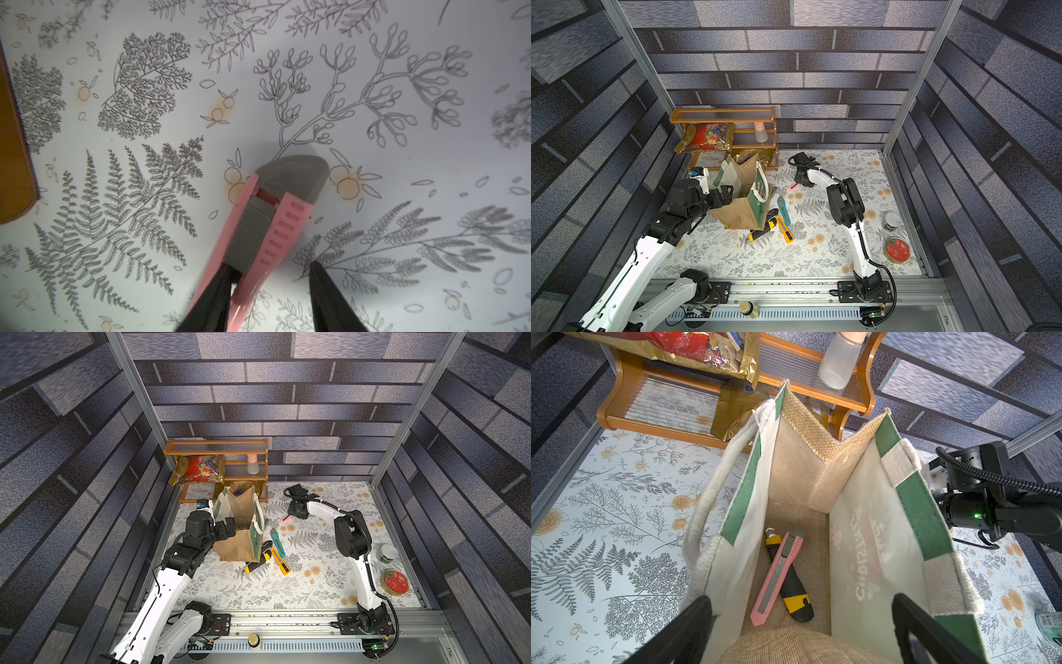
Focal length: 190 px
Q1. does the tool need to go right to center on the floral table cover seen at <402, 201>
A1. yep

Q2. How far ahead of your fingertips is the floral table cover seen at <402, 201>, counting only the way the gripper faces (centimeters)? A rough figure will do.
A2. around 1 centimetre

